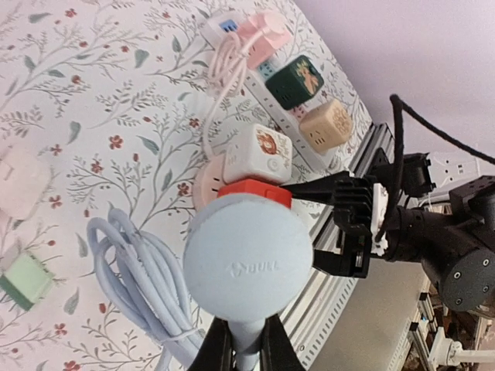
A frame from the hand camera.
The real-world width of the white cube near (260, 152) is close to 7 cm.
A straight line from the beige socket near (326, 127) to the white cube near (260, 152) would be 15 cm long.
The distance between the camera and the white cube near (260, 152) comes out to 27 cm.
